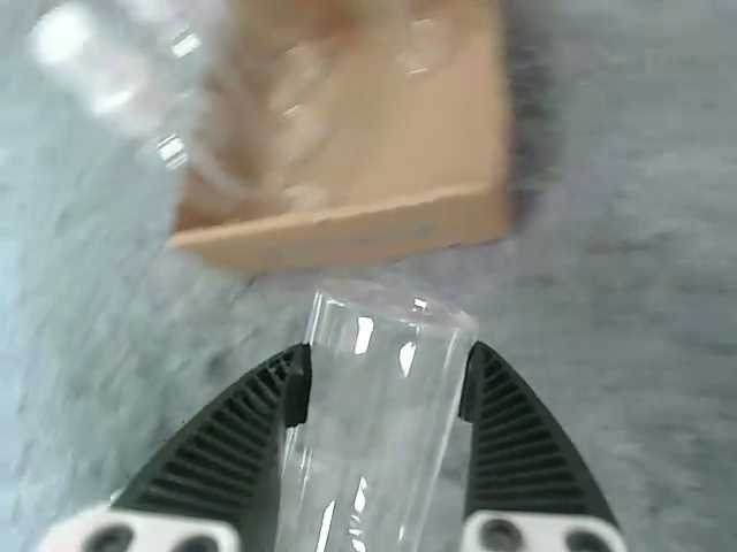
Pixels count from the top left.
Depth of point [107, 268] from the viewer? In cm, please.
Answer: 38.2
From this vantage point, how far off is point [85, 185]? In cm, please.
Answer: 43.5
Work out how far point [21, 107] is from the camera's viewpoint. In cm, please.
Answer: 54.0
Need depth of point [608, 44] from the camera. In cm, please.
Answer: 28.8
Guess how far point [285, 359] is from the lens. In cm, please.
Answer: 12.6
